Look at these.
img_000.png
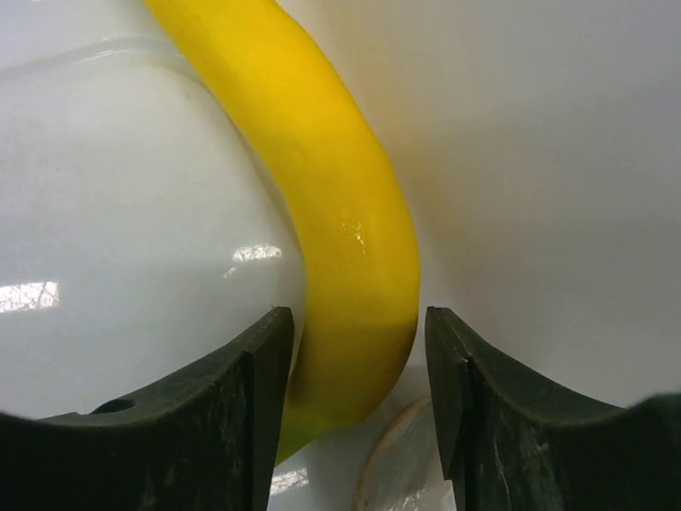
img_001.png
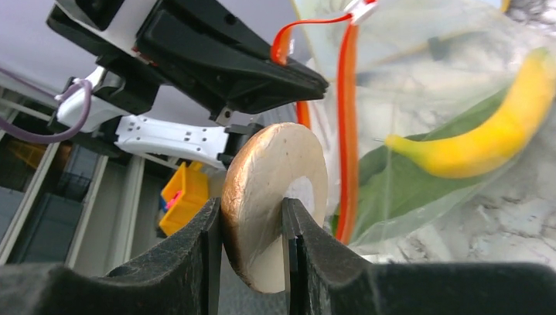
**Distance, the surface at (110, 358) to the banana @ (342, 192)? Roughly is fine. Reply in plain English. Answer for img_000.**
As the crow flies, the surface at (110, 358) to the banana @ (342, 192) is 3 inches.

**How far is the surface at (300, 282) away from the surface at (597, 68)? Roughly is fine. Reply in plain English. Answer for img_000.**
In the real scene, the surface at (300, 282) and the surface at (597, 68) are separated by 6 inches, point to point.

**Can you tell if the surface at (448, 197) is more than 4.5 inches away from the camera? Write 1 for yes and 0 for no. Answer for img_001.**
1

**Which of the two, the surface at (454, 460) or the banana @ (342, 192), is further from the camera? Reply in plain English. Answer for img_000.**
Of the surface at (454, 460) and the banana @ (342, 192), the one with the larger depth is the banana @ (342, 192).

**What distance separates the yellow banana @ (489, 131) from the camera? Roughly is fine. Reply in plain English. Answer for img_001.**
Judging by eye, the yellow banana @ (489, 131) is 10 inches from the camera.

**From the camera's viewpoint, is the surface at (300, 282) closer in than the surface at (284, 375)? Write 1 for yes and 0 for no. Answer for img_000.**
0

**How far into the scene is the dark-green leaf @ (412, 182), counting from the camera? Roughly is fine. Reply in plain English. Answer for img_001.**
In camera coordinates, the dark-green leaf @ (412, 182) has a depth of 11 inches.

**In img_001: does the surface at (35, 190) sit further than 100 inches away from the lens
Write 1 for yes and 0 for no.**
0

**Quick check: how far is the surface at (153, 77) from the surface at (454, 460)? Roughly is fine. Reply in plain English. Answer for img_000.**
The Euclidean distance from the surface at (153, 77) to the surface at (454, 460) measures 5 inches.

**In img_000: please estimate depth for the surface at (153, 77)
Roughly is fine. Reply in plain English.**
The camera's distance to the surface at (153, 77) comes out to 6 inches.

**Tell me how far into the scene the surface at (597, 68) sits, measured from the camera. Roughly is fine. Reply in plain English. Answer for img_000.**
The image puts the surface at (597, 68) at a depth of 7 inches.

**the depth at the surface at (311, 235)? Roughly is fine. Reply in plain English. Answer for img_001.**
The surface at (311, 235) is at a depth of 4 inches.

